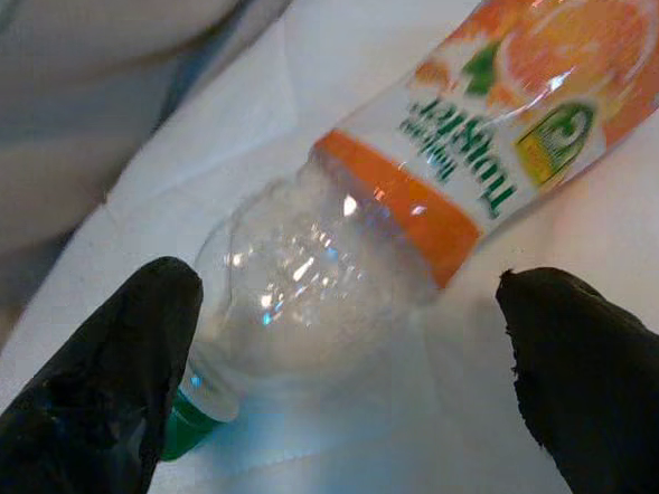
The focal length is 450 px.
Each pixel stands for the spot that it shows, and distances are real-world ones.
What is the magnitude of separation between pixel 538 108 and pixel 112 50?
156 millimetres

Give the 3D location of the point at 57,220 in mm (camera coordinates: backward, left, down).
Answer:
(-193, 117, -11)

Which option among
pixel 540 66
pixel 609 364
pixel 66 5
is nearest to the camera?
pixel 609 364

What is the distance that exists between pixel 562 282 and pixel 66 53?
6.90 inches

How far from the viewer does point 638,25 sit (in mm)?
94

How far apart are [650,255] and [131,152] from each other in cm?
19.9

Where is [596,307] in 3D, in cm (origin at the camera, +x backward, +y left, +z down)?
(-7.9, -4.6, 1.0)

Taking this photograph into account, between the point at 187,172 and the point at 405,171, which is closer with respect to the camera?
the point at 405,171

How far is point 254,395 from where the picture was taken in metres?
0.13

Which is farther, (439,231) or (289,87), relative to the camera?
(289,87)

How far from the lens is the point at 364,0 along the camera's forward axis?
0.19m

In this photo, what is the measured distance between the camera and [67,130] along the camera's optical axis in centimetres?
17.9

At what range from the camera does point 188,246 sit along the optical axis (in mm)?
157

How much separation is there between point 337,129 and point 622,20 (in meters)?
0.06

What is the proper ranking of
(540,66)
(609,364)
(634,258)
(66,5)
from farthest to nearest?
(66,5), (634,258), (540,66), (609,364)

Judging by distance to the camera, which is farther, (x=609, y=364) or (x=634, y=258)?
(x=634, y=258)

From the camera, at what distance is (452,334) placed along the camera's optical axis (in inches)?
4.84

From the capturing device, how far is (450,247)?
11.0cm

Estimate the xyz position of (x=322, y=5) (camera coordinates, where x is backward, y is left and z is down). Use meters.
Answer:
(-0.197, 0.003, -0.105)

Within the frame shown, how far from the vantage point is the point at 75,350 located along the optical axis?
6.5 centimetres

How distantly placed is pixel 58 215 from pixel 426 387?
0.17 metres

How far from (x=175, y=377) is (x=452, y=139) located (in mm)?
76

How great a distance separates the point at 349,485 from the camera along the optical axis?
0.12 meters
